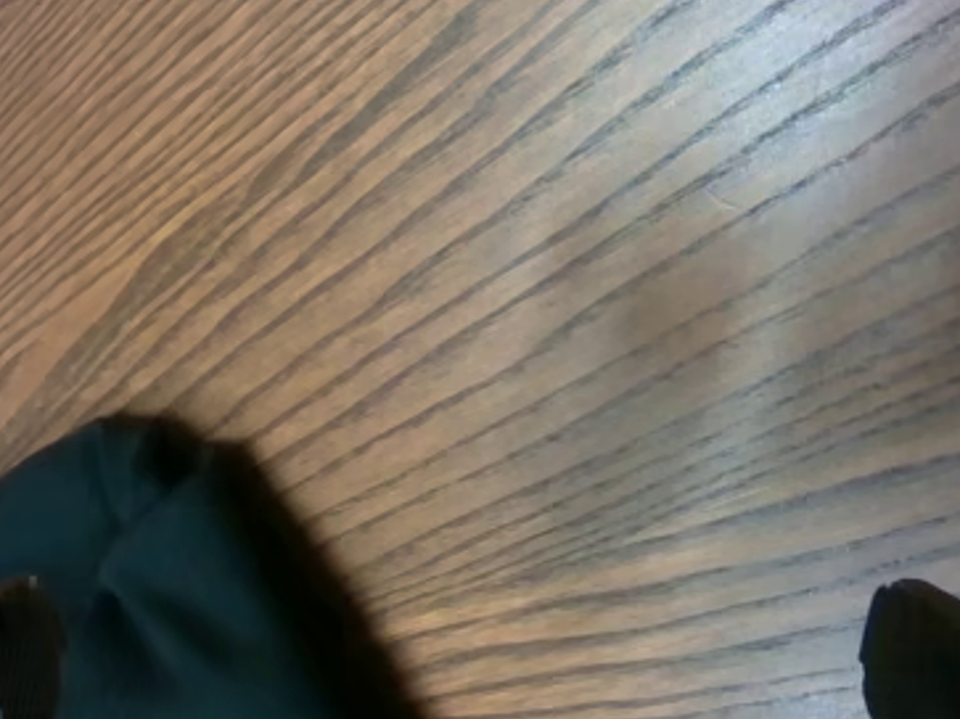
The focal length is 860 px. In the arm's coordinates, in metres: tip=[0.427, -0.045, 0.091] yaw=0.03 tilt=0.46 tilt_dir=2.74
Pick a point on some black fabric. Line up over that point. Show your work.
Black fabric: pixel (231, 683)
Going straight down, the gripper lands at: (657, 372)
Gap right in the picture: about -0.102 m
Gap up in the picture: about -0.094 m
Picture right, in the arm's axes = (cos(yaw), sin(yaw)) = (cos(0.03), sin(0.03)) = (1.000, 0.030)
Picture up, in the arm's axes = (-sin(yaw), cos(yaw)) = (-0.030, 1.000)
Move = gap right * picture right + gap up * picture up = -0.102 * (1.000, 0.030) + (-0.094) * (-0.030, 1.000) = (-0.099, -0.097) m
New position = tip + move = (0.427, -0.045) + (-0.099, -0.097) = (0.328, -0.142) m
Length of the move = sqrt((-0.099)^2 + (-0.097)^2) = 0.139 m
Lined up before moving (within 0.02 m)? 0.139 >= 0.02, so no
